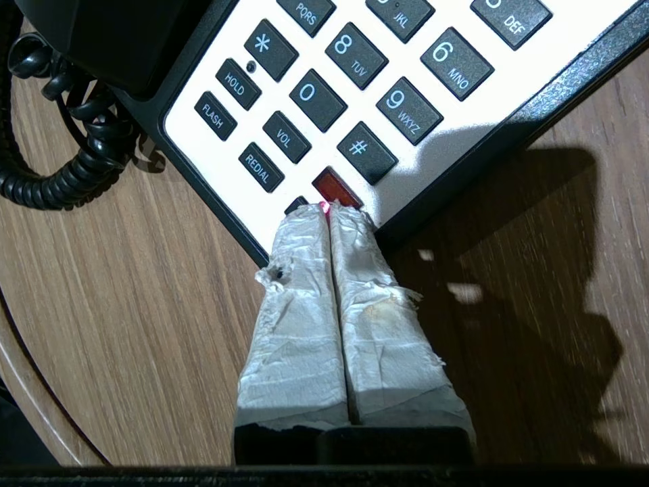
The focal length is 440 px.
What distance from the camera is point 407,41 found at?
0.377 ft

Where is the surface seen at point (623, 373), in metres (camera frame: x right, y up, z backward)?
(0.094, -0.041, -0.143)

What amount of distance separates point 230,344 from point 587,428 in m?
0.134

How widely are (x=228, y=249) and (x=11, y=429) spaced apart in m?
0.374

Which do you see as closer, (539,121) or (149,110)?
(539,121)

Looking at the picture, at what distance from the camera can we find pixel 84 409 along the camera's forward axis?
0.222 m

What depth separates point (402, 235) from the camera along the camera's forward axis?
0.418 ft

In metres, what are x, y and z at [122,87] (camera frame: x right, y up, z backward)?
(-0.068, 0.053, -0.141)

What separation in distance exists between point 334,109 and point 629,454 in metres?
0.145

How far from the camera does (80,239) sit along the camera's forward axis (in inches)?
7.97

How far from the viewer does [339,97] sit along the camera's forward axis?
124 millimetres

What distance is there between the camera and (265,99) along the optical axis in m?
0.132

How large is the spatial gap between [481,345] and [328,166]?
0.273ft

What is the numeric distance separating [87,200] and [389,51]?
0.513 ft

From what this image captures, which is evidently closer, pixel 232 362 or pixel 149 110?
pixel 149 110

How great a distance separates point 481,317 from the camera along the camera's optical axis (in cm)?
15.4

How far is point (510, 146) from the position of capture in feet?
0.371

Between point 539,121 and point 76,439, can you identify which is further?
point 76,439

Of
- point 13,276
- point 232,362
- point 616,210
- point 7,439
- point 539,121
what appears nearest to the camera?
point 539,121

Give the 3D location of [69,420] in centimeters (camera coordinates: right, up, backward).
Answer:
(-13.8, -9.6, -22.2)

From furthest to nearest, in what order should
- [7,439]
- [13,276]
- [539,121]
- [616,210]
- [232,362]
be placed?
[7,439]
[13,276]
[232,362]
[616,210]
[539,121]

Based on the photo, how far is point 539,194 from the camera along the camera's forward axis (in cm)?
14.2

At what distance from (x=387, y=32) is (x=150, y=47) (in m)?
0.075
